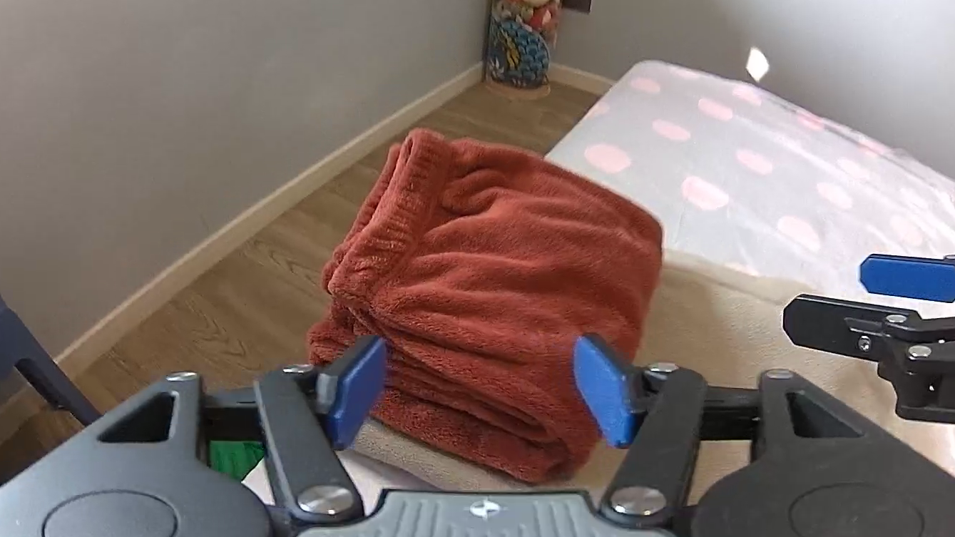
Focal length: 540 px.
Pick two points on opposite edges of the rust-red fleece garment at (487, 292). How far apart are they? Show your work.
Physical size ≈ 22.9 cm
Edge pixels: (423, 444), (544, 160)
Apparent size = √((544 - 423)² + (444 - 160)²) = 309 px
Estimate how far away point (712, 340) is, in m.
0.401
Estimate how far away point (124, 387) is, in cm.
87.1
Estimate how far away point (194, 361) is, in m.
0.952
